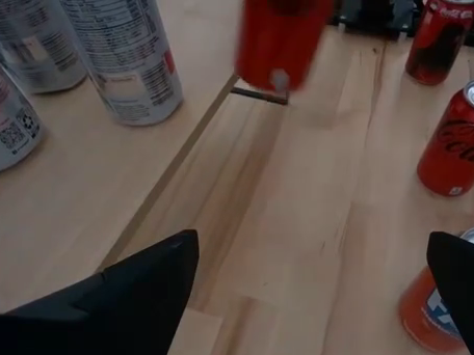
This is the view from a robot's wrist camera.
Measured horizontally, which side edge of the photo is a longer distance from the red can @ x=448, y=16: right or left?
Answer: Left
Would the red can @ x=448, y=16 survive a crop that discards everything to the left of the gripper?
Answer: Yes
